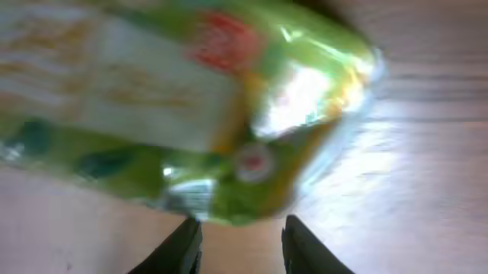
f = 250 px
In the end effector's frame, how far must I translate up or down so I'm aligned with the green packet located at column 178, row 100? You'd move 4.2cm up.
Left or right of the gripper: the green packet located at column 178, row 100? Hmm, left.
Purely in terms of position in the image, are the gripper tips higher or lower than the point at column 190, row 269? In the image, the gripper tips appear higher than the point at column 190, row 269.
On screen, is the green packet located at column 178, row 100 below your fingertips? No.
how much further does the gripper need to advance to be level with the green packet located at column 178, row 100 I'd say 2.8cm.
